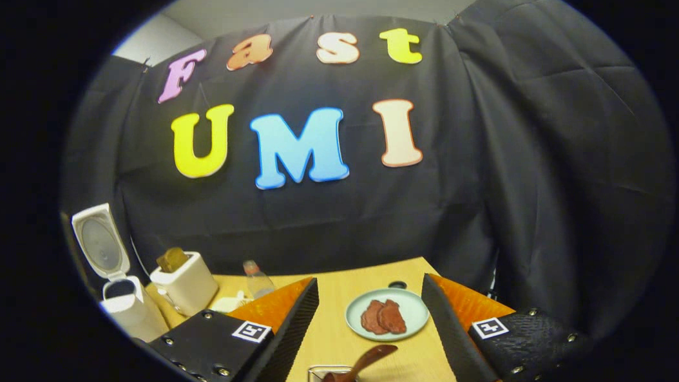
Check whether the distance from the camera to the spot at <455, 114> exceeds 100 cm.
nope
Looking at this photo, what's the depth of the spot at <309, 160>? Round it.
74 cm
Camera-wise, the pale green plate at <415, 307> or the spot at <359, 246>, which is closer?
the pale green plate at <415, 307>
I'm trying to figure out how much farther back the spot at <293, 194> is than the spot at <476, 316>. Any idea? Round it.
68 cm
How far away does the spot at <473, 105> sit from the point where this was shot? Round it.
71 cm
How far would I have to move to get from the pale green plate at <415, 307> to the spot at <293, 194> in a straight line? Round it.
57 cm
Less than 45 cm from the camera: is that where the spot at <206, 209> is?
nope
